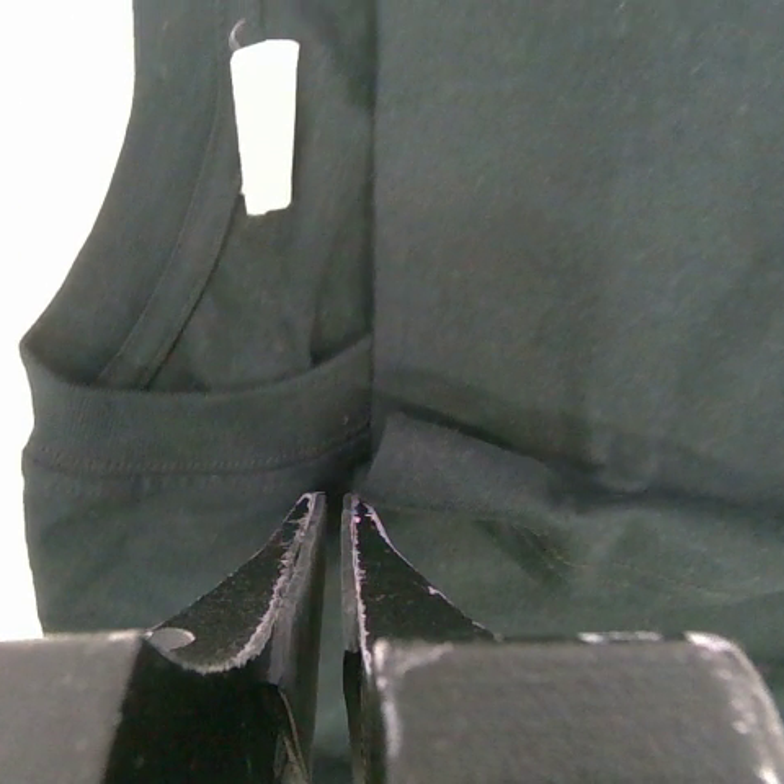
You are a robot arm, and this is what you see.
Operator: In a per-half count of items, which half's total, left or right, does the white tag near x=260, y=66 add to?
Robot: left
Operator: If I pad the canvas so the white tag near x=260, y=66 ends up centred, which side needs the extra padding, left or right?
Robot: left
